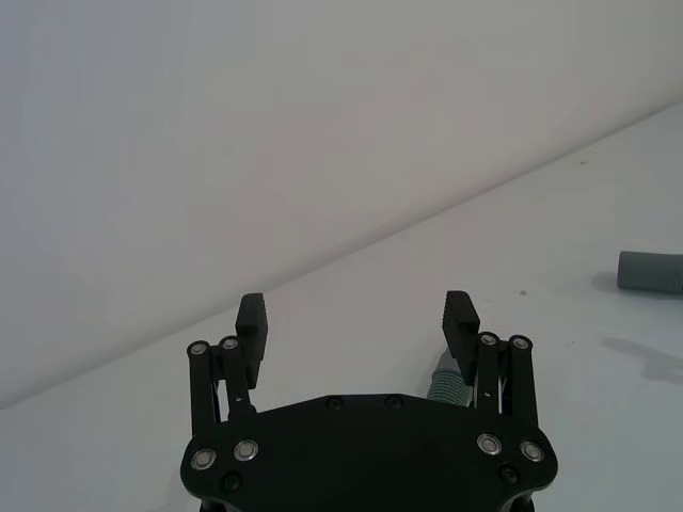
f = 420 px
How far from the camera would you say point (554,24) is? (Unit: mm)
454 mm.
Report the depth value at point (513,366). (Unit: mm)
126 mm.
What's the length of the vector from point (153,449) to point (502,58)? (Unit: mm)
483 mm.
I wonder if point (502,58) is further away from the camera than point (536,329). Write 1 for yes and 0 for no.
1
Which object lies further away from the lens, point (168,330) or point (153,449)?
Point (168,330).
